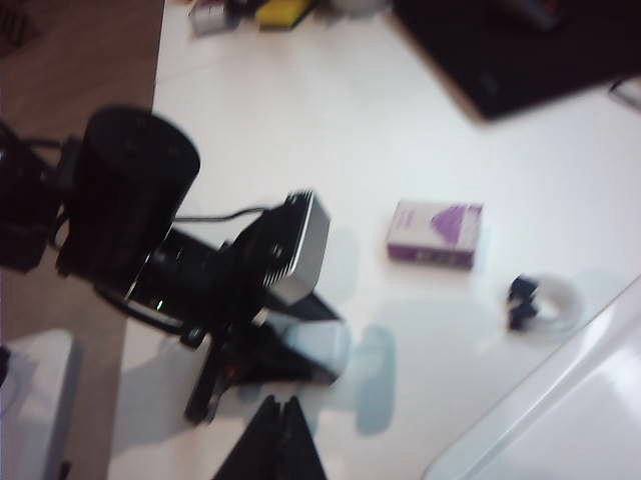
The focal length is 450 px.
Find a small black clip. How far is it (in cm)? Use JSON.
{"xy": [522, 297], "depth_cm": 34.5}
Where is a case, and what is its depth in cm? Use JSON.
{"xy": [324, 348], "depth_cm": 35.2}
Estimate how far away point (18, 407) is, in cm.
40.0
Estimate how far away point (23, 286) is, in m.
1.620
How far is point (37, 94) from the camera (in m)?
2.827
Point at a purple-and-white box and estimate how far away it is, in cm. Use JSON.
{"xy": [435, 232], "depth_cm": 39.0}
